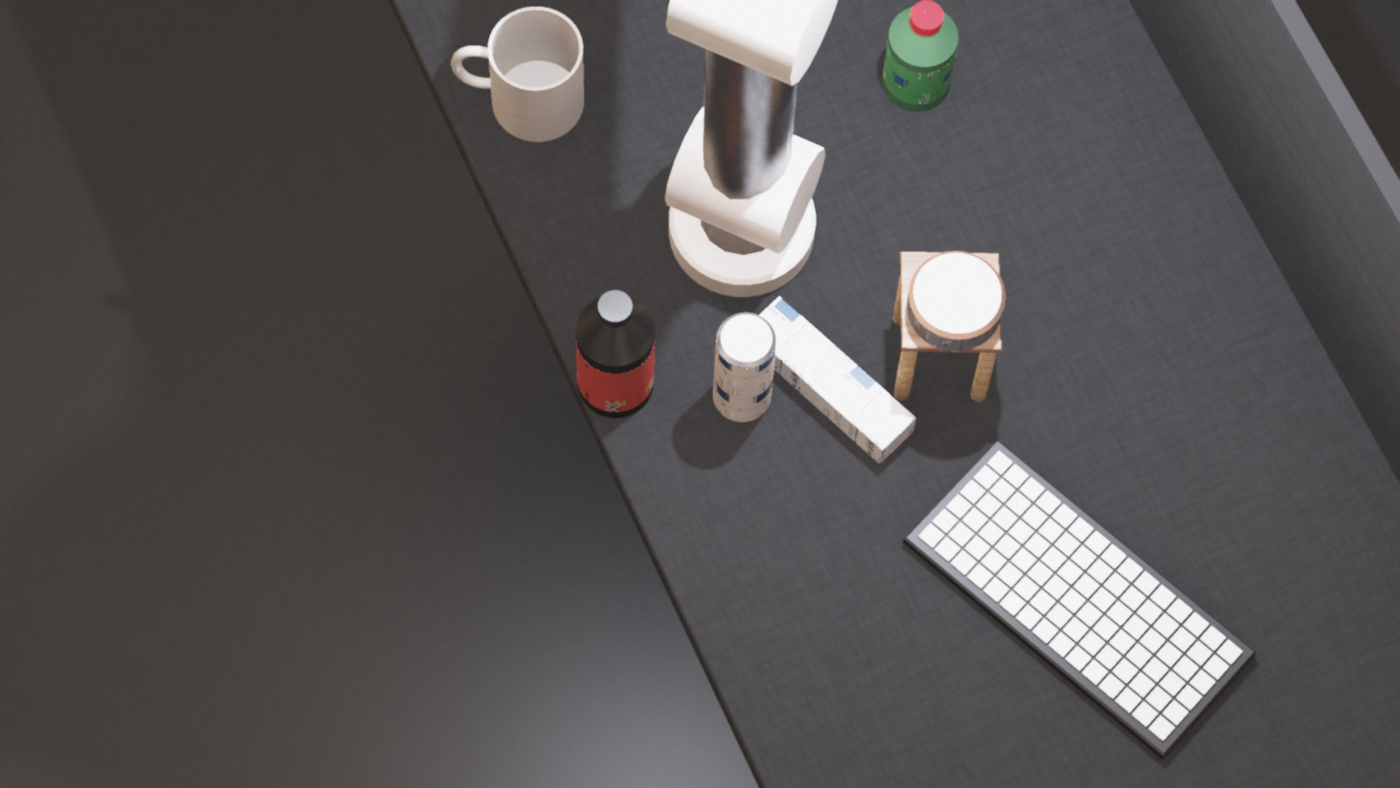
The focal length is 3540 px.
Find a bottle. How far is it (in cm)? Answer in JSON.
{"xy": [615, 355], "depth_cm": 310.5}
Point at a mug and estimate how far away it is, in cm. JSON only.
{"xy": [531, 73], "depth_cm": 335.3}
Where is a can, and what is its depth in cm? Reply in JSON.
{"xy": [955, 301], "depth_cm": 309.9}
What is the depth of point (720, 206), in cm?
315.2
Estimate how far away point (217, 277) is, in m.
4.012
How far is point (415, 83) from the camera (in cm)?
411.2
